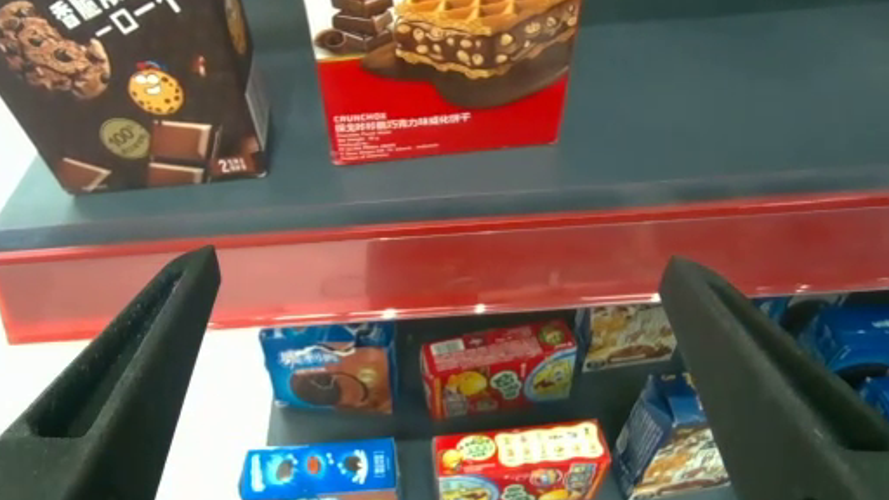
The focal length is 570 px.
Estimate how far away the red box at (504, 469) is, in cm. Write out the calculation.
True size ≈ 15.5 cm
Edge pixels: (437, 477), (610, 458)
Size in the image = √((610 - 437)² + (477 - 458)²) = 174 px
Distance from the camera = focal length × true size / size in the image = 570 × 15.5 / 174 = 50.8 cm
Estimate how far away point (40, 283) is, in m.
0.263
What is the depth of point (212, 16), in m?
0.236
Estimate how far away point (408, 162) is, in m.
0.277
